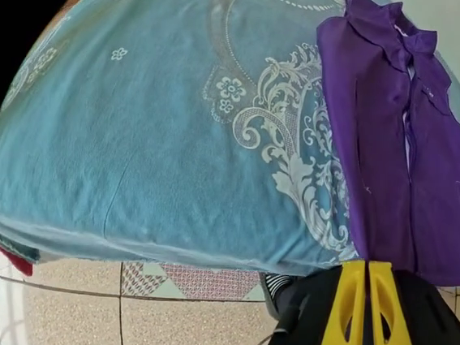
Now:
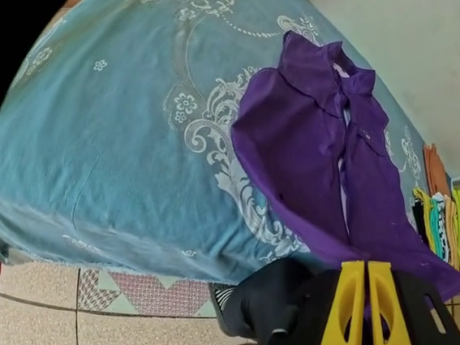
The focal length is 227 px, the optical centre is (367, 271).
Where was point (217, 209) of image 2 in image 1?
[277, 216]
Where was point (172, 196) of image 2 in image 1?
[223, 205]
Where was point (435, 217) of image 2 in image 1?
out of view
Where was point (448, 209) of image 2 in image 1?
out of view
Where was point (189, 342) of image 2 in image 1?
[236, 324]
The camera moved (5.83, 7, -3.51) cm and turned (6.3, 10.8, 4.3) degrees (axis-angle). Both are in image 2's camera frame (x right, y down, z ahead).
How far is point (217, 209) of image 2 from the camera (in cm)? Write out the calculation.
Same point in image 1: (277, 216)
Lens distortion: too large to triangulate
Depth by eye ≈ 33.3 cm
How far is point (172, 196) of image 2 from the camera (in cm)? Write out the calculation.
Same point in image 1: (223, 205)
Lens distortion: too large to triangulate
Depth by eye ≈ 26.3 cm
